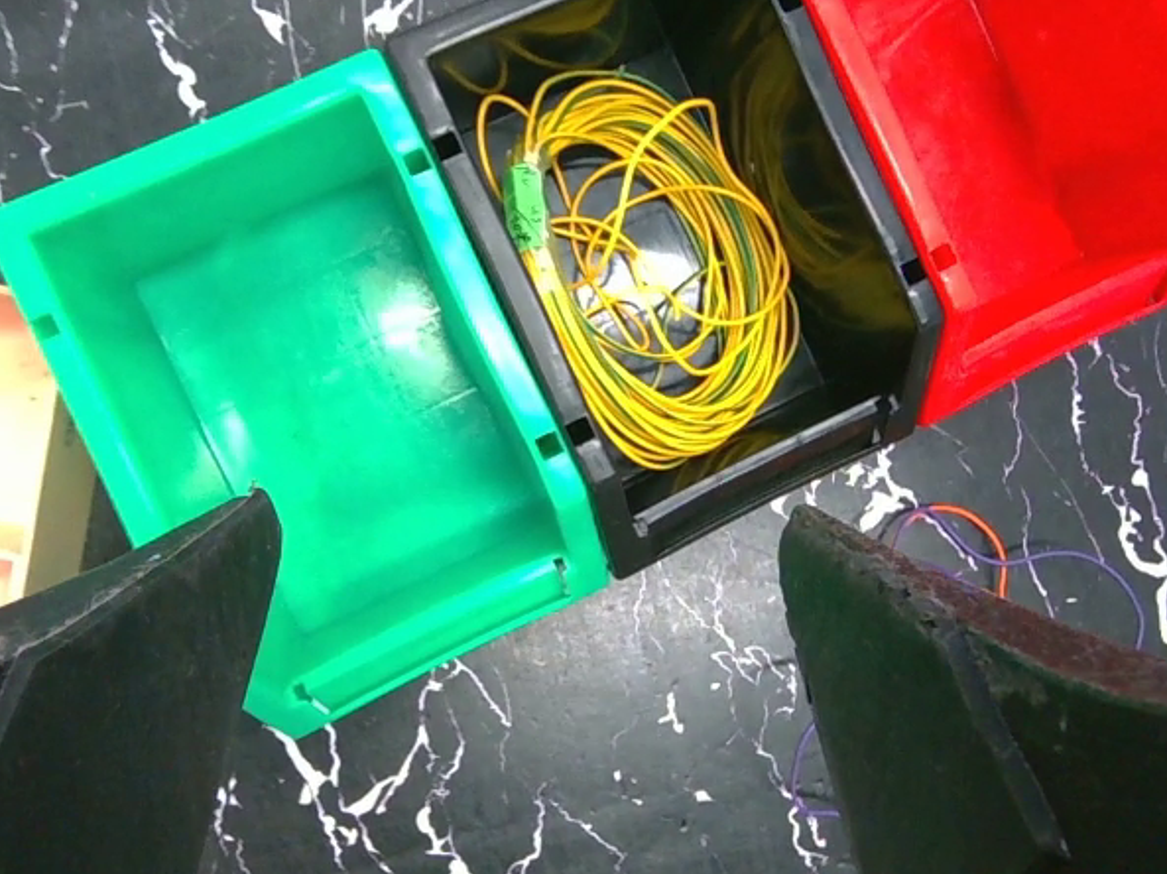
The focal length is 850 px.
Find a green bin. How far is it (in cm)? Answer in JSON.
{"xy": [246, 280], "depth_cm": 30.9}
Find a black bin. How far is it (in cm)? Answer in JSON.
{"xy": [675, 8], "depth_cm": 28.8}
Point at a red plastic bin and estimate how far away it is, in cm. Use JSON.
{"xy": [1057, 117], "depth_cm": 31.4}
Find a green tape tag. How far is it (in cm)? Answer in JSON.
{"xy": [524, 182], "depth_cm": 27.0}
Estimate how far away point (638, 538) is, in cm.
27.5
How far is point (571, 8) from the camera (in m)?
0.255
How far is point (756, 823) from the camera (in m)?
0.329
